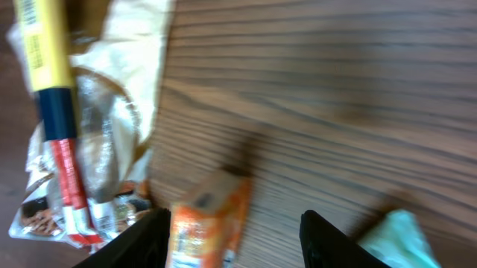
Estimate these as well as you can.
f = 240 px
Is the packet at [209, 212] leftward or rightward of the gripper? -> left
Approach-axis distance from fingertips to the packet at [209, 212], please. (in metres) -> 0.022
